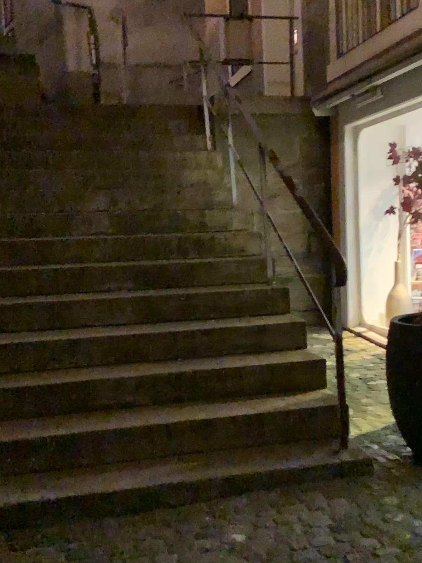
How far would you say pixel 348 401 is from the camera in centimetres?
445

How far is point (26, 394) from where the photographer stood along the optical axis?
361cm

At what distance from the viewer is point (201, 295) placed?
175 inches

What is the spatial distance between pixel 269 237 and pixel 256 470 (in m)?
1.75

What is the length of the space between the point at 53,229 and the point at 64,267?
0.46 meters

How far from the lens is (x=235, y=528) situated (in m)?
2.86

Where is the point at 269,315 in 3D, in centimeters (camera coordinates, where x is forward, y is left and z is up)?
(430, -35, -20)

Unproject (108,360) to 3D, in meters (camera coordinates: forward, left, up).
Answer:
(3.88, 0.54, -0.42)

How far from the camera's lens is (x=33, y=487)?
314 centimetres

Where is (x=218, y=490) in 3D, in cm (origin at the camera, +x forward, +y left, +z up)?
(319, -3, -92)

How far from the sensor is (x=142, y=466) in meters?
3.27

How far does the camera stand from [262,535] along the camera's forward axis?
2790 mm

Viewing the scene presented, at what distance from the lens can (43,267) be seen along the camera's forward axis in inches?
178

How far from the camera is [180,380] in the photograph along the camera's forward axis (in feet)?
12.5
